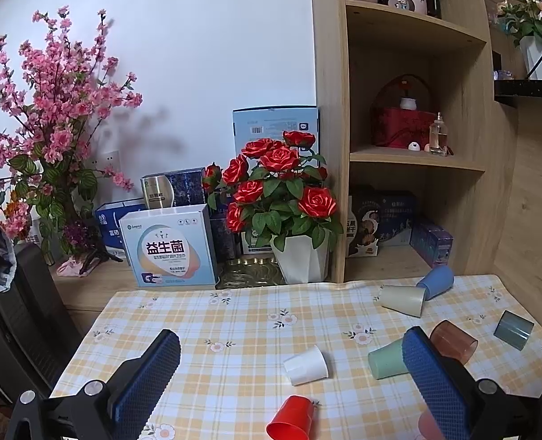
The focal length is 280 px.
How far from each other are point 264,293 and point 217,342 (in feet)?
0.66

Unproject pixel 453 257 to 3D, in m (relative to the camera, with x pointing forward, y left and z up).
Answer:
(0.755, -0.600, -0.108)

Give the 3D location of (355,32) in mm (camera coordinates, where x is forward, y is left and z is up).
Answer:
(648, -235, 566)

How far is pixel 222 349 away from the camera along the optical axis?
0.52 meters

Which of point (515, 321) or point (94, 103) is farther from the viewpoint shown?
point (94, 103)

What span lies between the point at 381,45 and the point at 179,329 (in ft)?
3.43

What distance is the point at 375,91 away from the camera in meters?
0.84

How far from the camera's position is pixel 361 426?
1.074ft

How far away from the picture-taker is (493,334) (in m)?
0.44

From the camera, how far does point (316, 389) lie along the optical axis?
0.41 m

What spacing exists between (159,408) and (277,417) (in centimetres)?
22.6

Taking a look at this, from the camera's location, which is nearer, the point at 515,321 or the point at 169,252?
the point at 515,321

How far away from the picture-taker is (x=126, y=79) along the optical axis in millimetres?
857

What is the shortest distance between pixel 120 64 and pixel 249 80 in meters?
0.53

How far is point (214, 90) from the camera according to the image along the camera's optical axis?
881 mm

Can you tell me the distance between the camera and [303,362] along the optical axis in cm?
41.8

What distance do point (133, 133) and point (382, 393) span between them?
111.7cm

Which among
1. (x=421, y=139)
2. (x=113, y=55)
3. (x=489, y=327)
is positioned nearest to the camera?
(x=489, y=327)

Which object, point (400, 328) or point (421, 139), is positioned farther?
point (421, 139)

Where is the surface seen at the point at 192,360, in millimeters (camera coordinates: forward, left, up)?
(493, 165, -282)

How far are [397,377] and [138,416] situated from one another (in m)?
0.50

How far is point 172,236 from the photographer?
2.482ft

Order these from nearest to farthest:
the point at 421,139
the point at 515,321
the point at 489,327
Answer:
the point at 515,321, the point at 489,327, the point at 421,139
